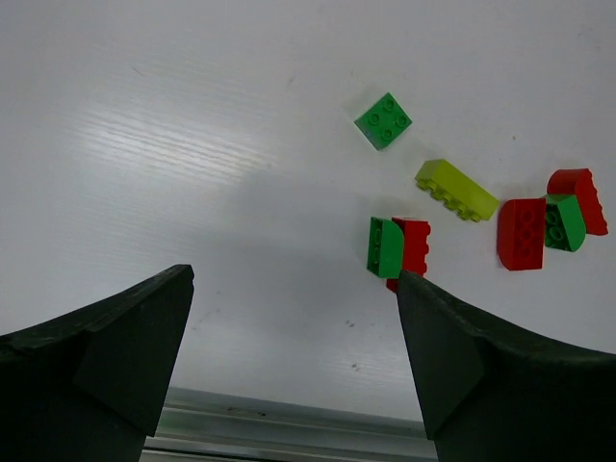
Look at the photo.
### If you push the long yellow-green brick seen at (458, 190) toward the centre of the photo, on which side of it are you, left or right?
right

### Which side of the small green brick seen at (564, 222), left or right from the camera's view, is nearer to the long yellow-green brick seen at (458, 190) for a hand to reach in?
left

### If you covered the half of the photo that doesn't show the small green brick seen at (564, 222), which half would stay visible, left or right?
right

